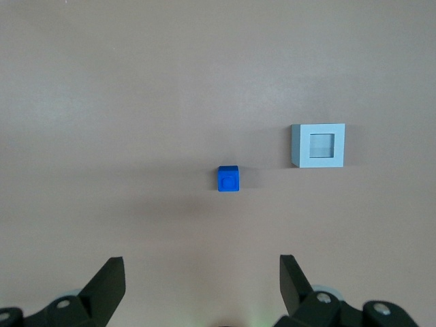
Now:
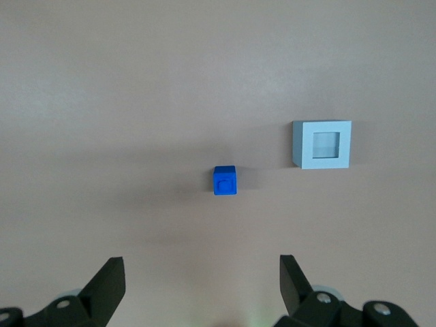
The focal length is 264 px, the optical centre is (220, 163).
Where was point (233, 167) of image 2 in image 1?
[236, 166]
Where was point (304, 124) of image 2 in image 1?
[302, 126]
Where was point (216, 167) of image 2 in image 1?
[220, 167]
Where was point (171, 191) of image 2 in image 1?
[178, 189]
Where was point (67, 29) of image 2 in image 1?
[87, 40]
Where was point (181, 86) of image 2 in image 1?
[189, 92]
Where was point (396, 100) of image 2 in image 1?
[386, 106]
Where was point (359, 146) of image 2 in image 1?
[353, 148]
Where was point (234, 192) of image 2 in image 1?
[237, 189]
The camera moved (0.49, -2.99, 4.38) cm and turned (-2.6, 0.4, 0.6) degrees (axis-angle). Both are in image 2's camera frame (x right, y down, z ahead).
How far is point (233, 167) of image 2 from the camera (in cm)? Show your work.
In image 1: (236, 166)
Lens distortion: small
With the camera's turn undone = (236, 166) rotated by (2.6, -0.4, -0.6) degrees = (234, 154)
Disparity in y = 154 − 167 = -13 px
Pixels from centre = 154 − 163 = -9 px
Depth = (focal length × move down − pixels from centre × move ahead) ÷ disparity = (264 × (-2.99) − (-9) × 4.38) ÷ (-13) = (-789.36 − (-39.42)) ÷ (-13) = -749.94 ÷ (-13) = 57.7 cm
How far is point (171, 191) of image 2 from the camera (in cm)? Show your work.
In image 1: (178, 189)
Lens distortion: small
With the camera's turn undone = (178, 189) rotated by (2.6, -0.4, -0.6) degrees = (176, 177)
Disparity in y = 177 − 191 = -14 px
Pixels from centre = 177 − 163 = 14 px
Depth = (focal length × move down − pixels from centre × move ahead) ÷ disparity = (264 × (-2.99) − 14 × 4.38) ÷ (-14) = (-789.36 − 61.32) ÷ (-14) = -850.68 ÷ (-14) = 60.8 cm
